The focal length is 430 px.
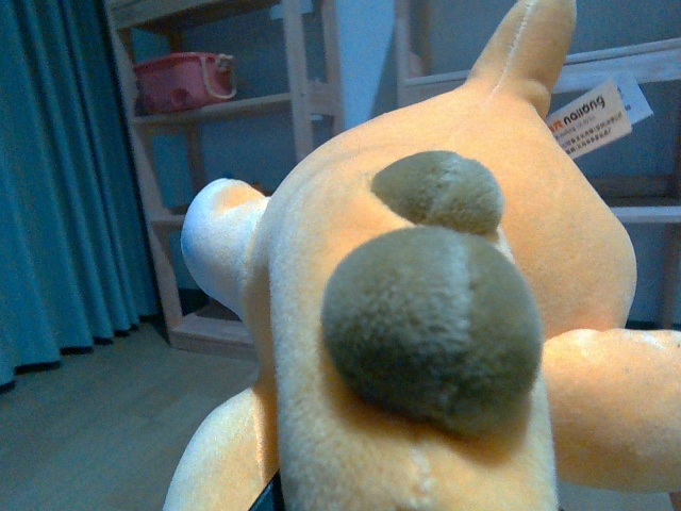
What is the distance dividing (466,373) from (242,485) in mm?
75

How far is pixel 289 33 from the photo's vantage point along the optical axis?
36.17 inches

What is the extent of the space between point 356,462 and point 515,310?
0.039 m

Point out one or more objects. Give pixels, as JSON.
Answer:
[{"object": "blue-green curtain", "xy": [53, 192]}, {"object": "white sewn-in tag", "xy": [591, 112]}]

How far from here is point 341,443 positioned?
0.071 meters

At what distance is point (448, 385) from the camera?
7.0cm

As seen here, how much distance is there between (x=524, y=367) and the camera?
0.252 ft

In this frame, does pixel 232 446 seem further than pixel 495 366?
Yes

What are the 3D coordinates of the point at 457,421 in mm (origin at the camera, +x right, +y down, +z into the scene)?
(20, 27, 71)

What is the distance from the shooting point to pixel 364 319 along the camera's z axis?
0.238ft

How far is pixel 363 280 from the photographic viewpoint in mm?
75

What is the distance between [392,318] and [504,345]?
0.021m

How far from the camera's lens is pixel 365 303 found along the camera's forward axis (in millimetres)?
74

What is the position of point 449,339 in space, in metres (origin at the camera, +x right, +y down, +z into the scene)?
(0.018, 0.013, 0.070)

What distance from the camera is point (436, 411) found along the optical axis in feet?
0.233

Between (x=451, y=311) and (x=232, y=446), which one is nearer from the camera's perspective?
(x=451, y=311)
